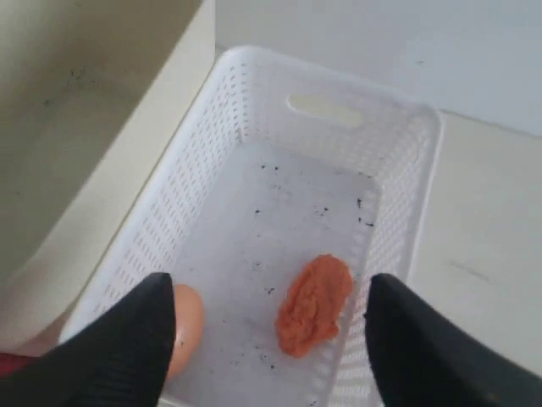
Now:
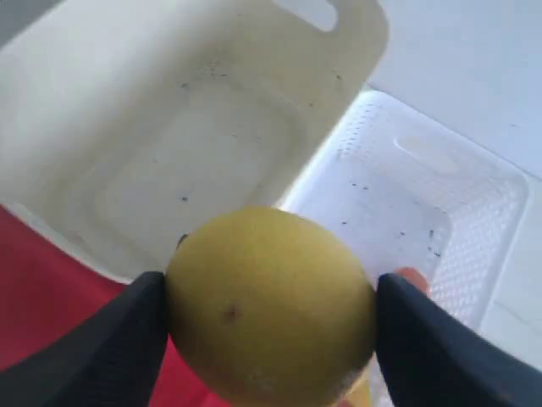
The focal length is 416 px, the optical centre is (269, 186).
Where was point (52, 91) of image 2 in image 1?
out of view
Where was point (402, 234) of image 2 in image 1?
[326, 210]
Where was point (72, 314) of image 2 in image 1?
out of view
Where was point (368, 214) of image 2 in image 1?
[283, 196]
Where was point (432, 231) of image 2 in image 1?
[359, 200]
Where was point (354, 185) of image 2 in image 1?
[263, 167]
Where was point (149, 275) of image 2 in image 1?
on the gripper
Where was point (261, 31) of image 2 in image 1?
[115, 18]
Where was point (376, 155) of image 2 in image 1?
[276, 128]
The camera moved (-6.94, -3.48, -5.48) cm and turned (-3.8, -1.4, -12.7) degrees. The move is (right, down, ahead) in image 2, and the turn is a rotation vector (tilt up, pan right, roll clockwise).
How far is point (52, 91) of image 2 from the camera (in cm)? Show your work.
Same point in image 1: out of view, so can't triangulate
Estimated depth ≈ 27.4 cm
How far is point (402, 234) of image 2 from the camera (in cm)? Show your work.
Same point in image 1: (326, 210)
Lens distortion: small
With the camera's turn undone = (326, 210) rotated by (3.8, 1.4, 12.7) degrees = (333, 196)
Disparity in x = 333 - 402 = -69 px
Pixels from centre = 333 - 269 = 64 px
Depth = (focal length · move right - pixels from centre · move ahead) / disparity = (416 · (-6.94) - 64 · (-5.48)) / (-69) = (-2887.04 - (-350.72)) / (-69) = -2536.32 / (-69) = 36.8 cm
